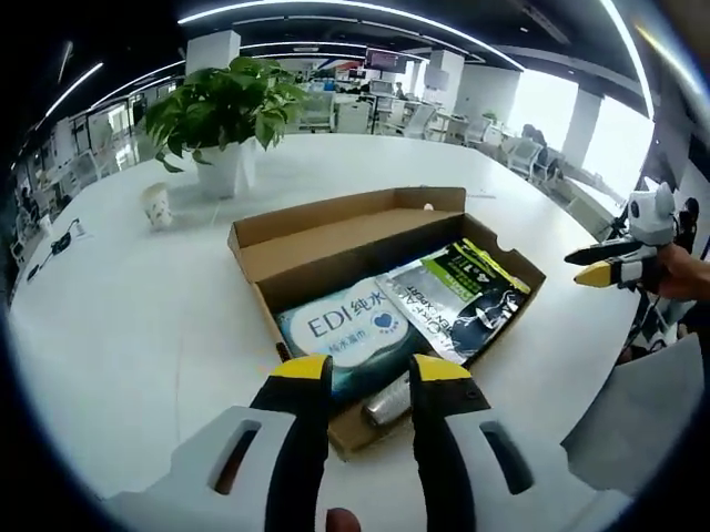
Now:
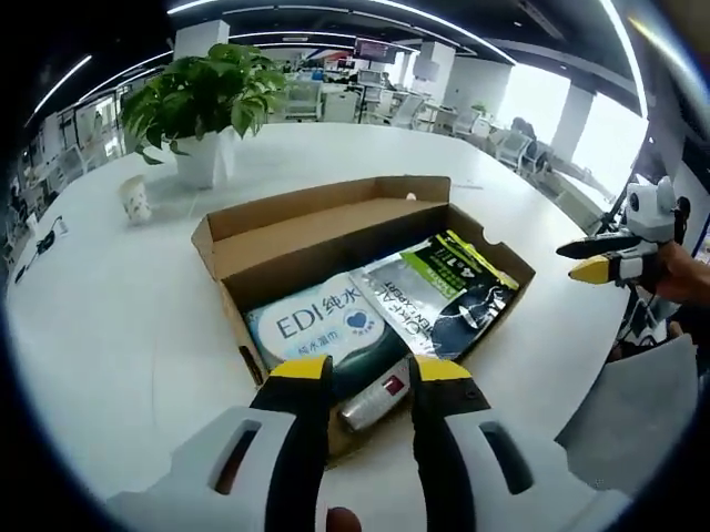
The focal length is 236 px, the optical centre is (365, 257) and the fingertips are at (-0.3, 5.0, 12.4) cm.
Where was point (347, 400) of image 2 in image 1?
[372, 396]
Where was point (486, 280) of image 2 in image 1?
[500, 285]
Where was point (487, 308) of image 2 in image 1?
[501, 310]
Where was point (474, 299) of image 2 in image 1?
[489, 302]
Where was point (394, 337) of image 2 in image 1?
[417, 336]
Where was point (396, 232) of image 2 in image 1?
[416, 240]
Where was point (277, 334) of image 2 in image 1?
[309, 333]
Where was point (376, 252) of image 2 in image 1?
[398, 258]
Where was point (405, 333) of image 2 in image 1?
[427, 332]
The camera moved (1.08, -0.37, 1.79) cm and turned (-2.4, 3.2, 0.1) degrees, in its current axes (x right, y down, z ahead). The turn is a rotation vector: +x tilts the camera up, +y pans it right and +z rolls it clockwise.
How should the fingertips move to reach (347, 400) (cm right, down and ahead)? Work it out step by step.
Same point in image 1: (372, 396)
Lens distortion: too large to triangulate
Depth by eye ≈ 16.4 cm
Right of the camera ≈ -1.4 cm
Down from the camera ≈ 11.5 cm
Offset = (right, down, depth) − fingertips = (-1.4, 11.5, 16.4) − (-0.3, 5.0, 12.4) = (-1.1, 6.5, 4.0) cm
Between the fingers? no
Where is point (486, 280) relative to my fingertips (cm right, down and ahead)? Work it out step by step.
Same point in image 1: (500, 285)
Lens distortion: too large to triangulate
Depth by eye ≈ 23.3 cm
Right of the camera ≈ 13.3 cm
Down from the camera ≈ 2.5 cm
Offset = (right, down, depth) − fingertips = (13.3, 2.5, 23.3) − (-0.3, 5.0, 12.4) = (13.6, -2.5, 10.9) cm
Between the fingers? no
